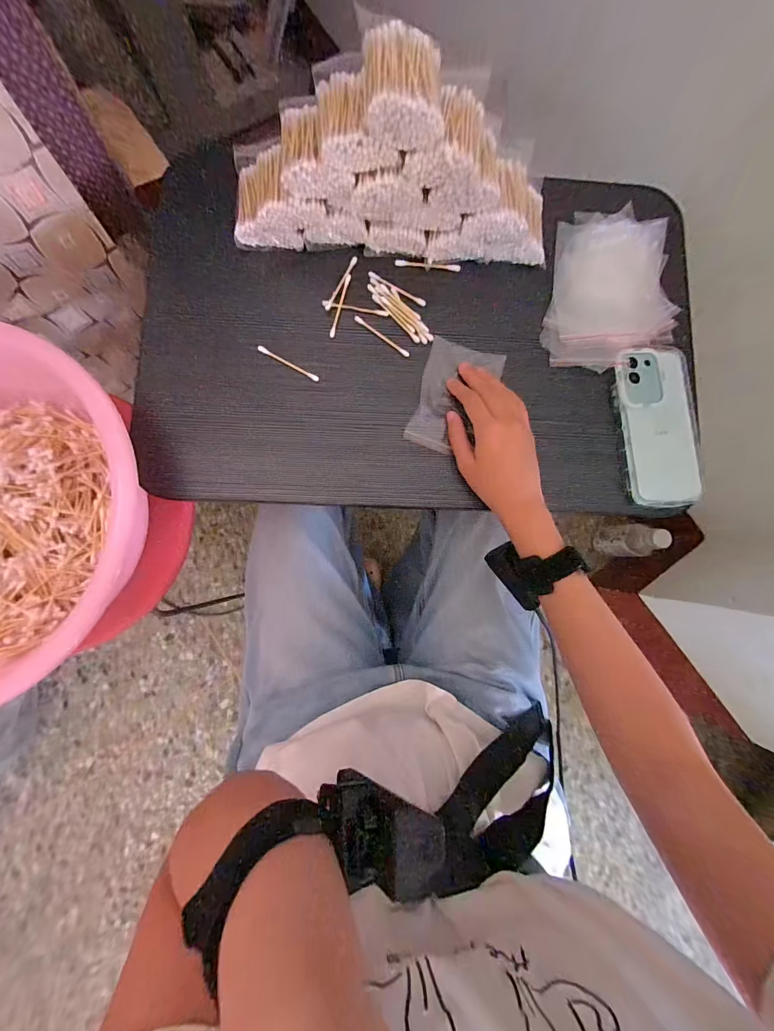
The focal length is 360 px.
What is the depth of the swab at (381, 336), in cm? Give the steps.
Edge pixels: (354, 317), (409, 357)
Physical size across the view: about 7.2 cm
Apparent size = sqrt((409 - 354)^2 + (357 - 317)^2) = 68 px
Depth = focal length * physical size / apparent size = 360 * 7.2 / 68 = 38.1 cm
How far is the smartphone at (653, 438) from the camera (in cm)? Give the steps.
Edge pixels: (646, 348), (670, 509)
Physical size across the view: about 17.0 cm
Apparent size = sqrt((670 - 646)^2 + (509 - 348)^2) = 163 px
Depth = focal length * physical size / apparent size = 360 * 17.0 / 163 = 37.5 cm
